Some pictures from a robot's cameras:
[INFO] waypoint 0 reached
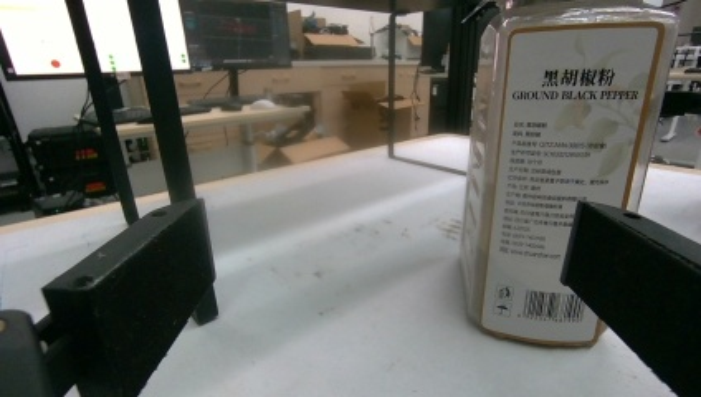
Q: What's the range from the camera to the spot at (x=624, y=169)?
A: approx. 154 millimeters
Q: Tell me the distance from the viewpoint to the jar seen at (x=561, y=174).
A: approx. 157 millimeters
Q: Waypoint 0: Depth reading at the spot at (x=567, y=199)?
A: approx. 159 millimeters
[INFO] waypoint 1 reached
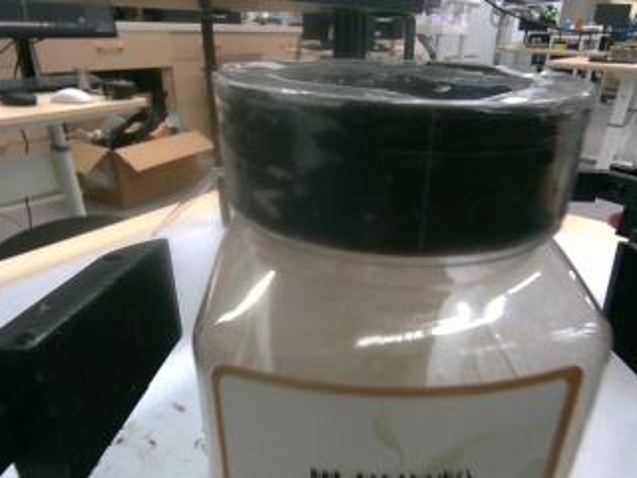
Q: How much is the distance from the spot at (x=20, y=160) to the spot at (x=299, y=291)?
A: approx. 1821 millimeters
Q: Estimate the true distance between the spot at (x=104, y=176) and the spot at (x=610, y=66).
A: approx. 2695 millimeters
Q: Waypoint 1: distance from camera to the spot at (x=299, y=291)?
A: approx. 64 millimeters
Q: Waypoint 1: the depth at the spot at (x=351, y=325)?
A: approx. 61 millimeters
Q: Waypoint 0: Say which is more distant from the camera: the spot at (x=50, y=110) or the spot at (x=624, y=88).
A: the spot at (x=50, y=110)
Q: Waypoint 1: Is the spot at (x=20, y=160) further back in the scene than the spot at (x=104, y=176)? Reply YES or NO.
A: NO
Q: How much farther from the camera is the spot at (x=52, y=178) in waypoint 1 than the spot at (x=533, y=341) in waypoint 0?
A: 1459 millimeters
